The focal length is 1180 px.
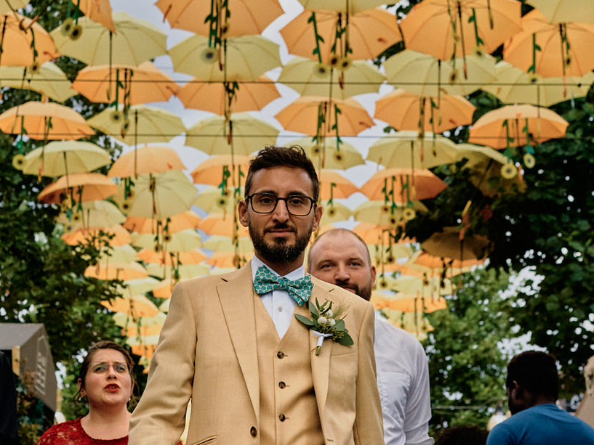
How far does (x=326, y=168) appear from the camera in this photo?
57.2 feet

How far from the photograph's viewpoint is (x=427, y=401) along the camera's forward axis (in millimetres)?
5481

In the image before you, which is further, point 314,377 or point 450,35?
point 450,35

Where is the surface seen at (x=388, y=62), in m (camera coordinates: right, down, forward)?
(1.15, -2.01, 14.84)

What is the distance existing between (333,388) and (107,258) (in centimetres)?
1742

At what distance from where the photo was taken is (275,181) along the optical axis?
3599 millimetres

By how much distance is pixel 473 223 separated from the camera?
1898cm

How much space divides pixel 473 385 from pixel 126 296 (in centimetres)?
2174

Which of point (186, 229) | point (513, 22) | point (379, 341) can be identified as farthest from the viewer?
point (186, 229)

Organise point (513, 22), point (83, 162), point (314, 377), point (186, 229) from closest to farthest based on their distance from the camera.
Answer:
point (314, 377)
point (513, 22)
point (83, 162)
point (186, 229)

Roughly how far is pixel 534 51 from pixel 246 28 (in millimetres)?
3173

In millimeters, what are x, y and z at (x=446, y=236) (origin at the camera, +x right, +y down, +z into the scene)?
(2466, 230, 19504)

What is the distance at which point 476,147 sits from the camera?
1607 centimetres

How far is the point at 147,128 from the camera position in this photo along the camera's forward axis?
53.8ft

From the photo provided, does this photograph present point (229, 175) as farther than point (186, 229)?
No

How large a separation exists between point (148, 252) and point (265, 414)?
1789 cm

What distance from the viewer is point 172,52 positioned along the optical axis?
14.1 meters

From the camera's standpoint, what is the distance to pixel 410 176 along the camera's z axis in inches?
667

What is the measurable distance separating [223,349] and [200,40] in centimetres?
1113

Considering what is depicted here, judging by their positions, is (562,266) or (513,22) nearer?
(513,22)

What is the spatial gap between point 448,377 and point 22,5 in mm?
32485

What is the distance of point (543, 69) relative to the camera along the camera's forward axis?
13.3m

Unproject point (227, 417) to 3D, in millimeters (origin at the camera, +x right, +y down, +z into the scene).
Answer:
(-198, 560, 3347)
